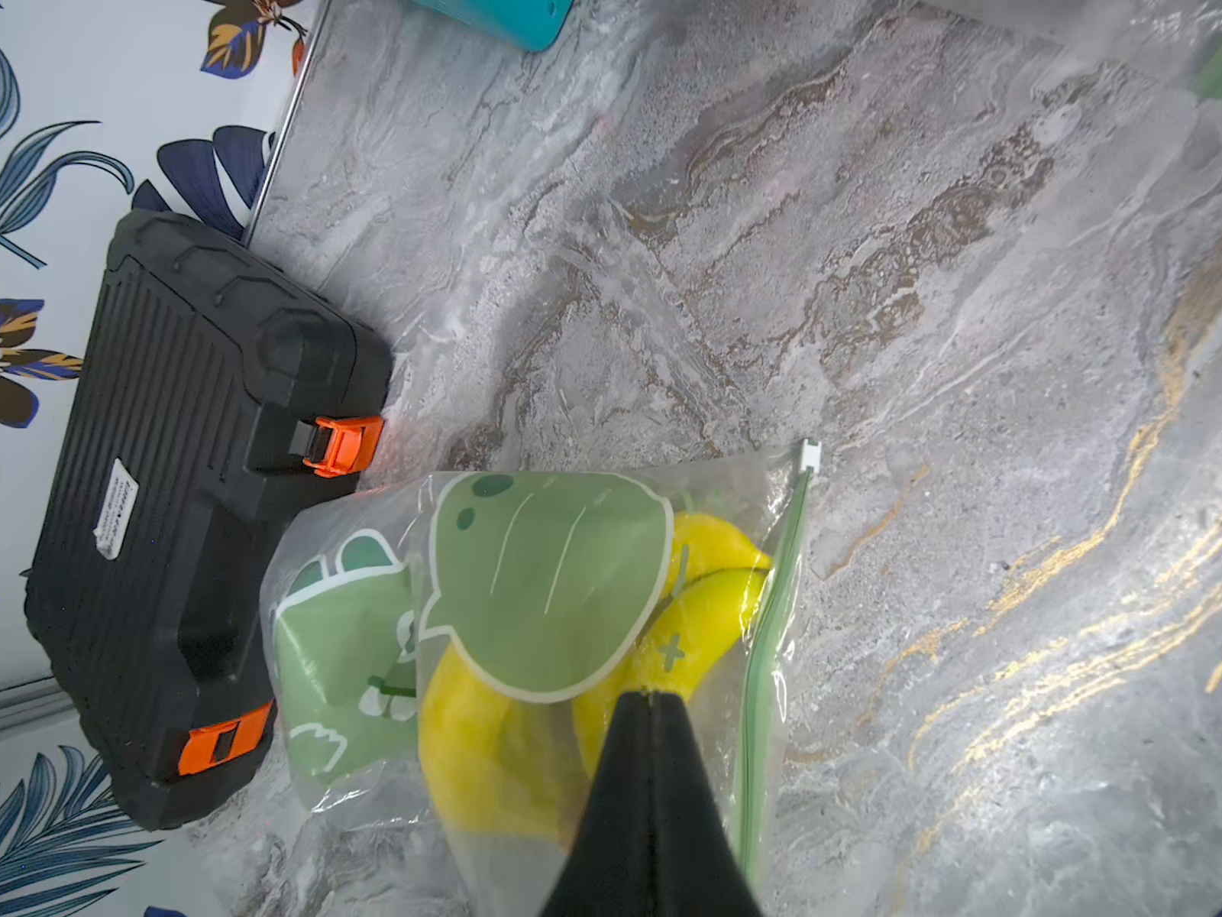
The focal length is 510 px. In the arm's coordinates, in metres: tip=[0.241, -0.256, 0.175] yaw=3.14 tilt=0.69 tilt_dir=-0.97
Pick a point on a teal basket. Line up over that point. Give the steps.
Teal basket: at (535, 33)
Where the gripper would land: (801, 574)
Error right in the picture ≈ -0.140 m
Error up in the picture ≈ 0.290 m
Picture right, in the arm's axes = (cos(yaw), sin(yaw)) = (cos(3.14), sin(3.14)) = (-1.000, 0.002)
Picture up, in the arm's axes = (-sin(yaw), cos(yaw)) = (-0.002, -1.000)
Move = error right * picture right + error up * picture up = -0.140 * (-1.000, 0.002) + 0.290 * (-0.002, -1.000) = (0.139, -0.290) m
New position = tip + move = (0.241, -0.256) + (0.139, -0.290) = (0.380, -0.546) m
Distance to move = sqrt(0.139^2 + (-0.290)^2) = 0.322 m
Lined up before the move (within 0.02 m)? 0.322 >= 0.02, so no
